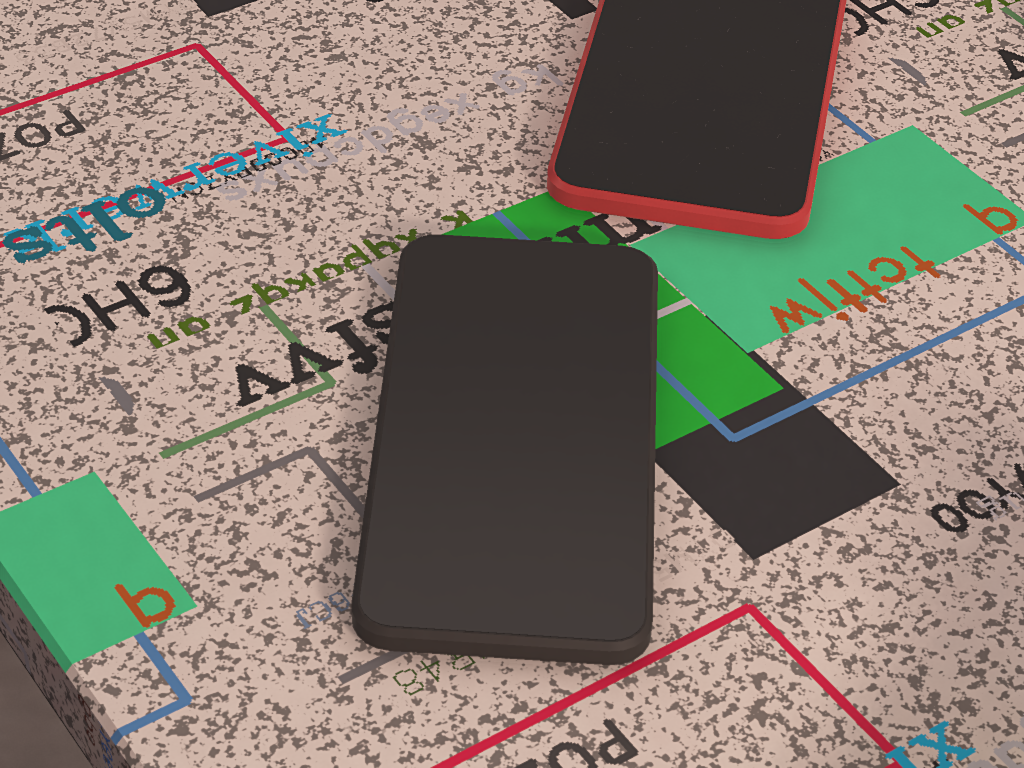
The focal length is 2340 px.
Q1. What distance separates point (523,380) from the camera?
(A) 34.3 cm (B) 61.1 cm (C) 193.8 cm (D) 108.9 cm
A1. B

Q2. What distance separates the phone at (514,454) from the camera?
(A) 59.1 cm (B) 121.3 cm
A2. A

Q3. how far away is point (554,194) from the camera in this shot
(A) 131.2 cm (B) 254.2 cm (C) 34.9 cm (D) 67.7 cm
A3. D

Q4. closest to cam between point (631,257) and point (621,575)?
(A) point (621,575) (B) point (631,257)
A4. A

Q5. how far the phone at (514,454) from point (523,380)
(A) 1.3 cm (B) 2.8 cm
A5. B

